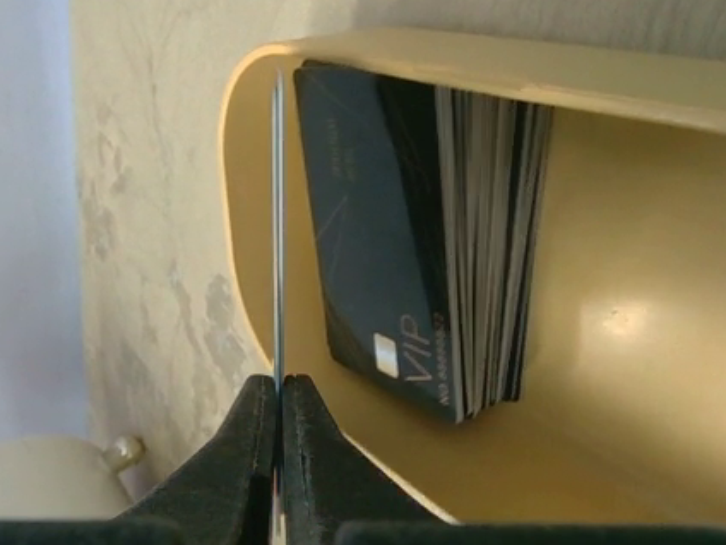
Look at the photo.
i need the depth for pixel (2, 28)
No need to be exact. 0.41 meters
Find the distance between pixel (589, 389) and the camera. No need to be exact. 0.18 meters
Of pixel (483, 194) and pixel (185, 0), which has the smaller depth? pixel (483, 194)
Please report the distance between the lens and pixel (459, 115). No need to be exact. 0.16 meters
Depth check: which is nearer the camera, pixel (291, 59) or pixel (113, 242)? pixel (291, 59)
How far is it from pixel (589, 389) over to pixel (113, 242)? No need to be exact. 0.35 meters
Based on this photo, what's the distance between pixel (483, 194) and pixel (459, 115)? No need to be exact. 0.02 meters
